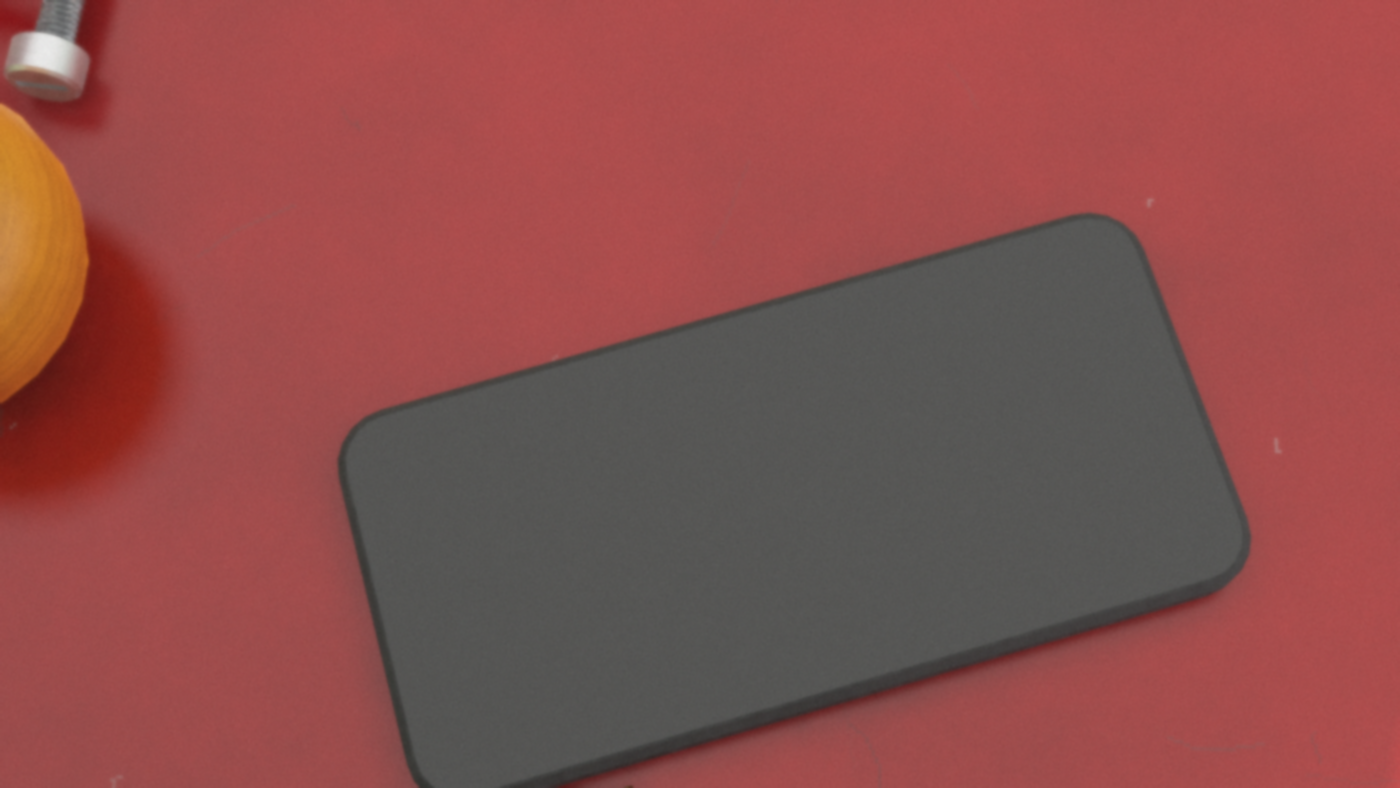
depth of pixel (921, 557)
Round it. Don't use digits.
thirty-five centimetres
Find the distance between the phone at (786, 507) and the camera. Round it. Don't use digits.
thirty-six centimetres
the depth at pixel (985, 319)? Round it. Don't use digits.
thirty-seven centimetres
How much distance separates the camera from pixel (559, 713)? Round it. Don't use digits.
thirty-five centimetres
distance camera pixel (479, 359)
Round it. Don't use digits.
thirty-eight centimetres
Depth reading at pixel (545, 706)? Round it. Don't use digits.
thirty-five centimetres
